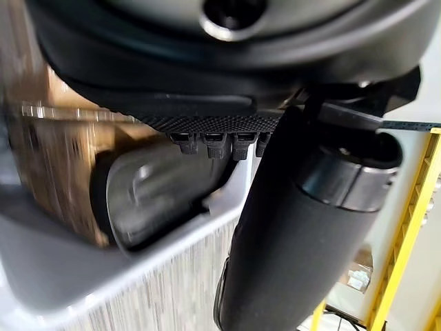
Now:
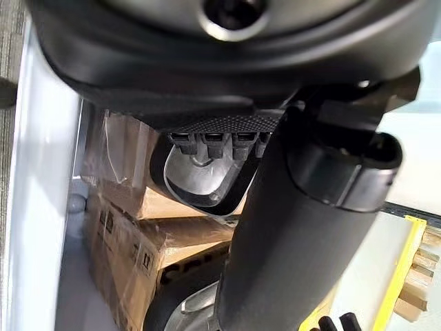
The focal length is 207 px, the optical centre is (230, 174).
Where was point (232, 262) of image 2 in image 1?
on the gripper
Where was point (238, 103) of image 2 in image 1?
on the gripper
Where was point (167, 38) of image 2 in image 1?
on the gripper
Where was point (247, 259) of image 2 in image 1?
on the gripper
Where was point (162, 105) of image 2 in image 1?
on the gripper
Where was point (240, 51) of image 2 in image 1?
on the gripper
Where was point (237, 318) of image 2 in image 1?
on the gripper
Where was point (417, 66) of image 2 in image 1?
on the gripper
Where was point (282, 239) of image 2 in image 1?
on the gripper
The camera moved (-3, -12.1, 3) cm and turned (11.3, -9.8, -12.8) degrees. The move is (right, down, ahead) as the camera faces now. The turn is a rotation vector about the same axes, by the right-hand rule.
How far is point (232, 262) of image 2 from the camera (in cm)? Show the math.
Same point in image 1: it moves with the camera, so can't triangulate
Depth ≈ 7.5 cm
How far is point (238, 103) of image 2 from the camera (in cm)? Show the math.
Same point in image 1: it moves with the camera, so can't triangulate
Depth ≈ 5.7 cm
